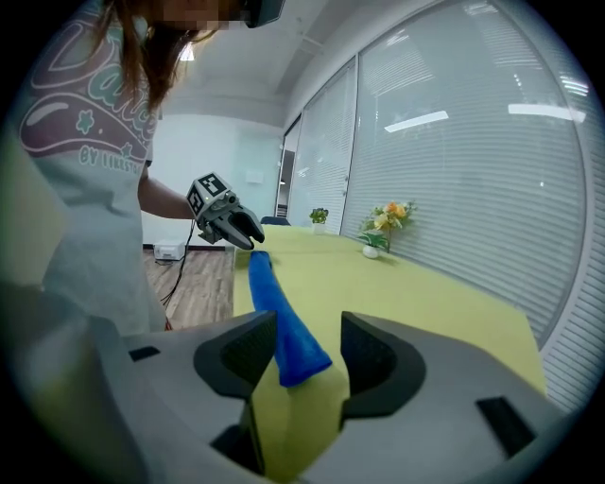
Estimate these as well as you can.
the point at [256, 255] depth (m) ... 0.291
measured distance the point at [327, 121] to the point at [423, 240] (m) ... 1.249
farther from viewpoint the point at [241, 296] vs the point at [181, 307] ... point at [181, 307]
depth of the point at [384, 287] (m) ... 0.277
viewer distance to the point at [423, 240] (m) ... 0.474
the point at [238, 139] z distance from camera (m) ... 2.046
